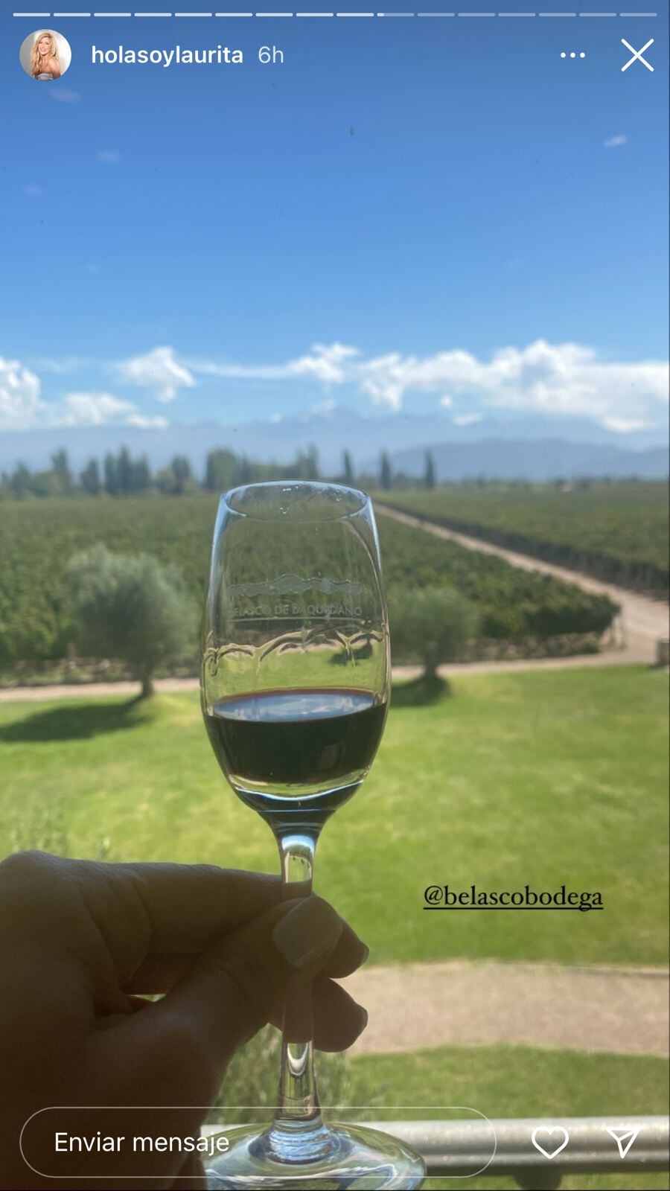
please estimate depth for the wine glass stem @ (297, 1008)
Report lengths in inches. 10.8 inches.
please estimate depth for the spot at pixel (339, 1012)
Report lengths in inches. 11.6 inches.
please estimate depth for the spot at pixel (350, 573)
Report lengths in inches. 10.5 inches.
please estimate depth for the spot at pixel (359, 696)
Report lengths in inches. 10.3 inches.
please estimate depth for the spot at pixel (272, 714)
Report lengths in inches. 9.9 inches.
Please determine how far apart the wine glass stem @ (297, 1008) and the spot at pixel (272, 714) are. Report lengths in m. 0.079 metres.
